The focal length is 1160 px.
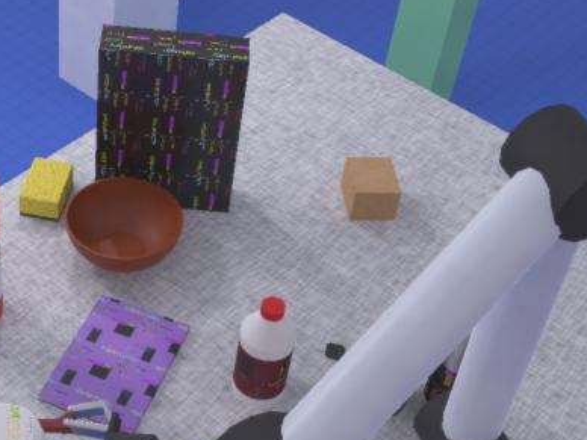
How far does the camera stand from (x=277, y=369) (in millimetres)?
1457

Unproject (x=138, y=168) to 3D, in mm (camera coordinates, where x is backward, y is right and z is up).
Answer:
(-1696, -228, 76)

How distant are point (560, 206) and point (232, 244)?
29.42 inches

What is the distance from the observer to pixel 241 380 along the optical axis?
148.3cm

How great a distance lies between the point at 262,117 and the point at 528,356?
831 mm

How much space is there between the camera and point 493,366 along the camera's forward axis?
123.9 centimetres

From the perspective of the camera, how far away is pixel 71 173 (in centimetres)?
173.2

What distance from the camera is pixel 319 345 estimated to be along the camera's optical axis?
62.79 inches

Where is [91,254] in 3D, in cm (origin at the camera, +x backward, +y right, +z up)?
(-157.5, -27.7, -4.8)

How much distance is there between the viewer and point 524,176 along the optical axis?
1070 millimetres

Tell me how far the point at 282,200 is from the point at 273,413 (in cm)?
80.0

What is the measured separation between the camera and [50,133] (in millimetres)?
2921

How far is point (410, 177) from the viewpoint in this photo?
188.2 centimetres

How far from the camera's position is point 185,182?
171.6 centimetres

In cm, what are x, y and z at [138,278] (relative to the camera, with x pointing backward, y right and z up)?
(-163.6, -22.0, -8.4)

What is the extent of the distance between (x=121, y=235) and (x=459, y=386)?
60.5 cm
